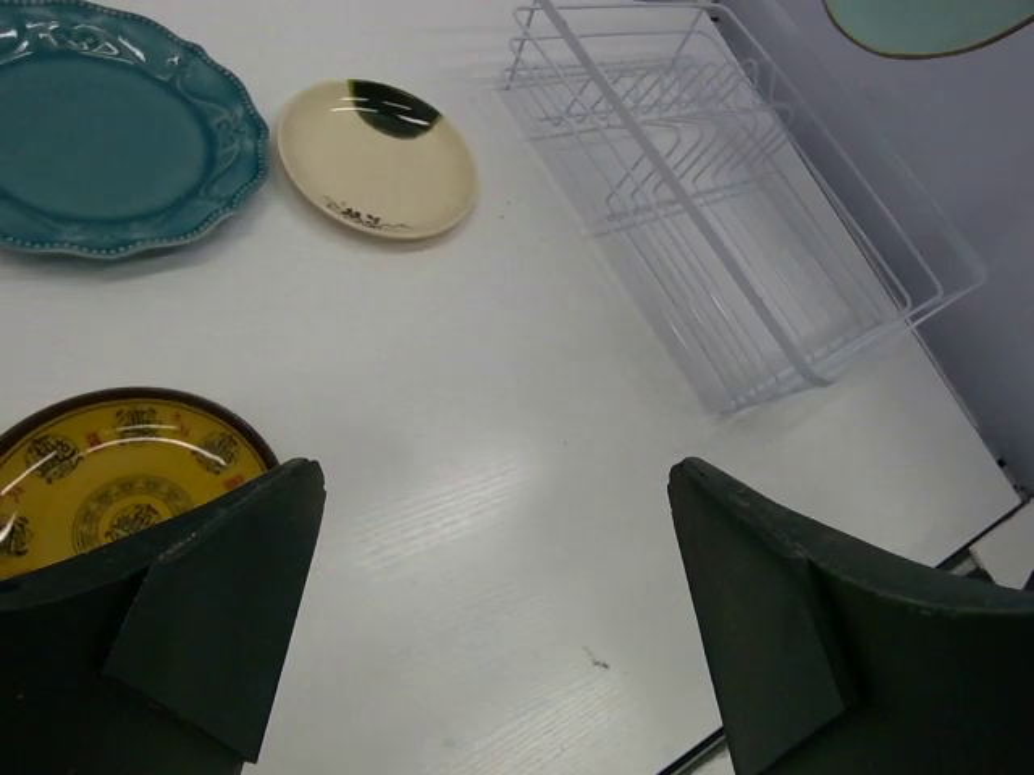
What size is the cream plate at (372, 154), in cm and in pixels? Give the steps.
Actual size ≈ 15.2 cm
Opposite edges: (285, 113), (472, 206)
Apparent size = √((472 − 285)² + (206 − 113)²) = 209 px
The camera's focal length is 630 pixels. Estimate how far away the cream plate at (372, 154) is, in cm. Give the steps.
Distance from the camera = focal length × actual size / apparent size = 630 × 15.2 / 209 = 45.8 cm
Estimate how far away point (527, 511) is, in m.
0.415
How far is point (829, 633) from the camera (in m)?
0.074
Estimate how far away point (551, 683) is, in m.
0.374
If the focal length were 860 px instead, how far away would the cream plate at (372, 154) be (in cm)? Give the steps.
Distance from the camera = focal length × actual size / apparent size = 860 × 15.2 / 209 = 62.5 cm
